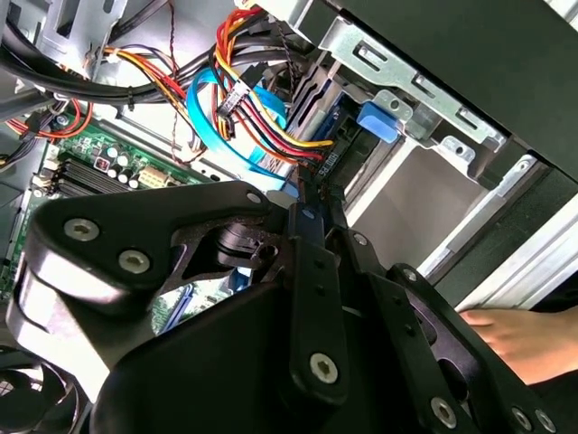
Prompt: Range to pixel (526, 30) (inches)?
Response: 4.7

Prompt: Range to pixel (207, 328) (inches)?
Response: 2.7

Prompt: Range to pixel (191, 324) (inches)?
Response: 2.8

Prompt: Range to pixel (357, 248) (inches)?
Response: 4.7

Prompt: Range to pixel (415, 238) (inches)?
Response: 8.4

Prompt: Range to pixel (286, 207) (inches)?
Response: 5.0

